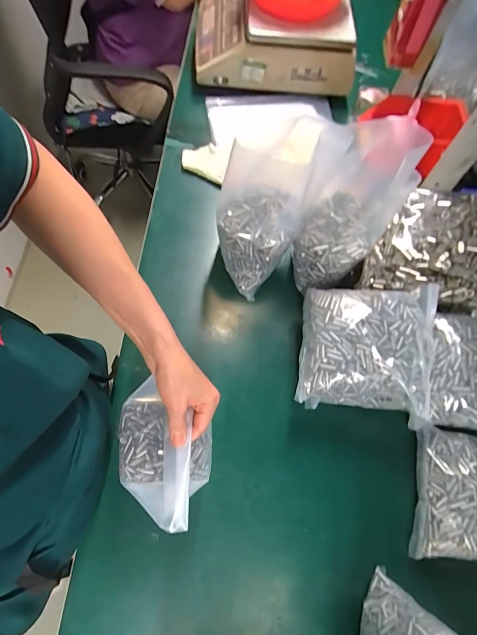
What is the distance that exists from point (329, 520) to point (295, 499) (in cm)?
5.5

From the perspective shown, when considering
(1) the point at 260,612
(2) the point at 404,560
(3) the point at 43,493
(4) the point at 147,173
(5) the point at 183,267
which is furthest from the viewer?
(4) the point at 147,173

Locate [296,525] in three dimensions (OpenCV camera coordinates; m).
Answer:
(0.080, 0.291, 0.433)

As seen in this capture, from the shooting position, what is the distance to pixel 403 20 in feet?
2.257

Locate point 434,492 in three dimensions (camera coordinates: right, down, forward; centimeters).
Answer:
(26.4, 24.2, 44.6)

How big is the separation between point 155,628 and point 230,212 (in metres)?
0.582

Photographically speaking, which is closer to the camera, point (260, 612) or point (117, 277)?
point (117, 277)

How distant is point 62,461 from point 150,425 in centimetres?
12.6

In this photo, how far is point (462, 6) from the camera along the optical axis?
0.740 metres

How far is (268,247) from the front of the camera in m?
0.543

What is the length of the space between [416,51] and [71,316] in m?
0.708

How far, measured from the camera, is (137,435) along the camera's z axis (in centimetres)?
36.5

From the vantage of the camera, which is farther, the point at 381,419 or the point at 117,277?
the point at 381,419

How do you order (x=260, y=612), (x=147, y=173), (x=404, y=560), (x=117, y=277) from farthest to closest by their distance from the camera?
(x=147, y=173), (x=404, y=560), (x=260, y=612), (x=117, y=277)

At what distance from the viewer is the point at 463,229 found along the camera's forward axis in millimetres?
520

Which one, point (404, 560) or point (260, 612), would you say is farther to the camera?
point (404, 560)

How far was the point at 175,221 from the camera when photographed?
64.8 centimetres

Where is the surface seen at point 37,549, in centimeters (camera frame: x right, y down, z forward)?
(-18.4, 21.3, 26.2)

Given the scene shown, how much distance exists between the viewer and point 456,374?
469mm

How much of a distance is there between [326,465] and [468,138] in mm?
469

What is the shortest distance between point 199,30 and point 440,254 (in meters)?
0.694

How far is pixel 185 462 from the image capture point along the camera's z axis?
13.54 inches

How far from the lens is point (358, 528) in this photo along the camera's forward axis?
44.4 cm
